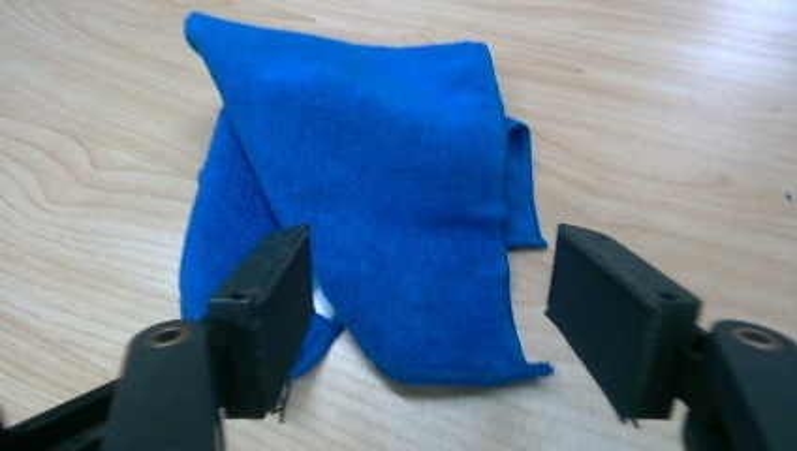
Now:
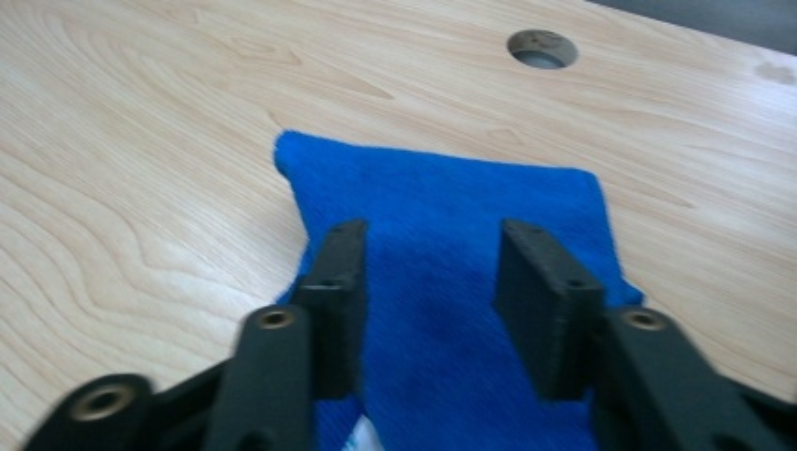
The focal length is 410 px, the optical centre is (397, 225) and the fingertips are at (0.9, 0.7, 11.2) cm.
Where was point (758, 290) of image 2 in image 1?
[639, 125]
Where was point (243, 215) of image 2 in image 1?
[182, 123]
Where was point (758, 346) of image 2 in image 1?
[633, 163]
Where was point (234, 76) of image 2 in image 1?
[169, 20]
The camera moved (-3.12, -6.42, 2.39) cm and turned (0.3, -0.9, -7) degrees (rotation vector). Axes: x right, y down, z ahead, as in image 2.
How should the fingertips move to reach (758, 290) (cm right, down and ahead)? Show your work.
Match in image 1: (639, 125)
Lens distortion: small
Without the rotation = (639, 125) rotated by (-0.3, 0.9, 7) degrees = (658, 157)
Parallax in y = 157 - 290 = -133 px
Pixels from centre = 157 - 225 = -68 px
Depth = (focal length × move down - pixels from centre × move ahead) / parallax = (410 × (-6.42) - (-68) × 2.39) / (-133) = (-2632.2 - (-162.52)) / (-133) = -2469.68 / (-133) = 18.6 cm
Right of the camera ≈ 16.6 cm
Down from the camera ≈ 3.0 cm
From the fingertips = (right, down, depth) - fingertips = (16.6, 3.0, 18.6) - (0.9, 0.7, 11.2) = (15.7, 2.3, 7.4) cm
Between the fingers? no
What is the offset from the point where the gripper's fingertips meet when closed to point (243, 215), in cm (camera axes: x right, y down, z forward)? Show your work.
Match in image 1: (182, 123)
Lens distortion: small
Without the rotation = (182, 123) rotated by (-0.3, 0.9, 7) degrees = (204, 101)
Parallax in y = 101 - 215 = -114 px
Pixels from centre = 101 - 225 = -124 px
Depth = (focal length × move down - pixels from centre × move ahead) / parallax = (410 × (-6.42) - (-124) × 2.39) / (-114) = (-2632.2 - (-296.36)) / (-114) = -2335.84 / (-114) = 20.5 cm
Right of the camera = (x - centre x) × depth / focal length = (243 - 397) × 20.5 / 410 = -7.7 cm
Down from the camera = (y - centre y) × depth / focal length = (215 - 225) × 20.5 / 410 = -0.5 cm
From the fingertips = (right, down, depth) - fingertips = (-7.7, -0.5, 20.5) - (0.9, 0.7, 11.2) = (-8.6, -1.2, 9.3) cm
Between the fingers? no
